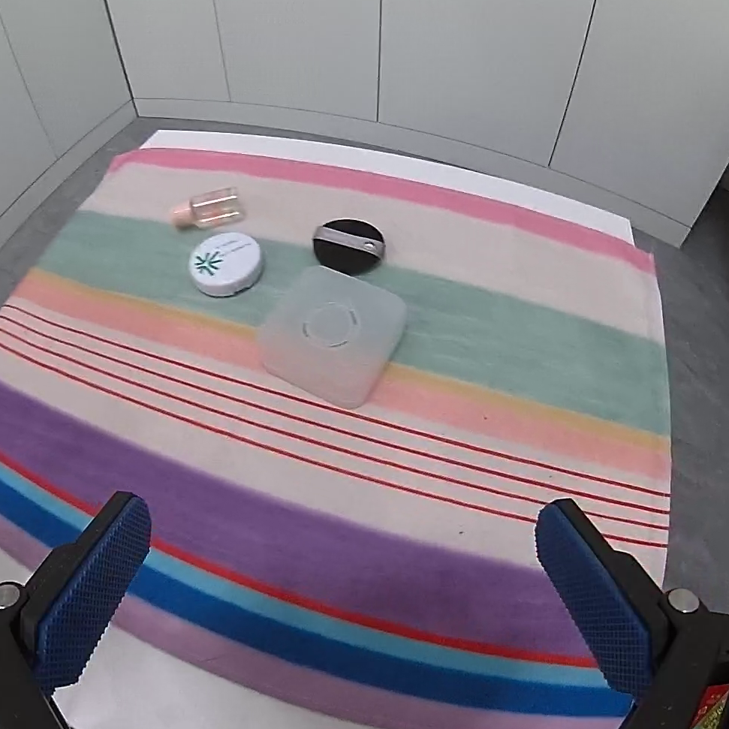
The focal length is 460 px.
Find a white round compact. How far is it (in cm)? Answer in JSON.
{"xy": [227, 263], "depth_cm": 32.7}
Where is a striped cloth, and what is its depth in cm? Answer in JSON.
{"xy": [347, 565], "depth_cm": 23.6}
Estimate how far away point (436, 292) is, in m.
0.330
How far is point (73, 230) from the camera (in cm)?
37.9
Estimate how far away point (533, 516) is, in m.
0.246
